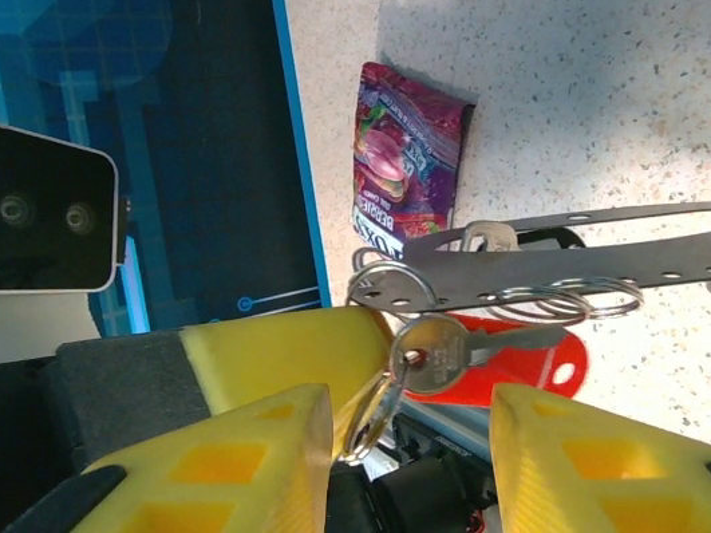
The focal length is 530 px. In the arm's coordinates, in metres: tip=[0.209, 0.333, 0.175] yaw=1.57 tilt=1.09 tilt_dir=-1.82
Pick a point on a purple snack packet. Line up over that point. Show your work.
Purple snack packet: pixel (405, 164)
Going straight down, the gripper lands: right of the image
Offset right in the image ~ -0.250 m
Offset up in the image ~ 0.005 m
Image right, in the arm's axes = (cos(yaw), sin(yaw)) = (cos(1.57), sin(1.57)) = (0.001, 1.000)
Image up, in the arm's axes = (-sin(yaw), cos(yaw)) = (-1.000, 0.001)
Move = offset right * image right + offset up * image up = -0.250 * (0.001, 1.000) + 0.005 * (-1.000, 0.001) = (-0.005, -0.250) m
Target = tip + move = (0.209, 0.333) + (-0.005, -0.250) = (0.204, 0.083) m
Length of the move = sqrt((-0.005)**2 + (-0.250)**2) = 0.250 m
Lined up before the move (within 0.02 m)? 0.250 >= 0.02, so no
